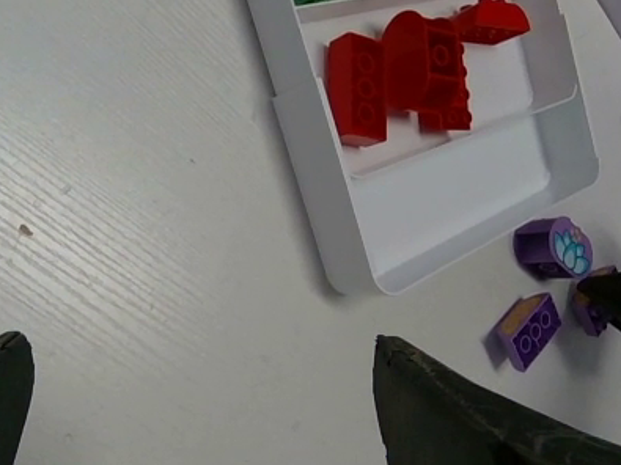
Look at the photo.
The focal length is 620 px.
If each half of the frame held a separate inventory, which half's inventory, right or left, would contain the small purple brick at [529, 324]?
Answer:
right
To reach the small purple brick at [529, 324] from the image centre, should the gripper move away from or towards the image's left edge?
Answer:
away from
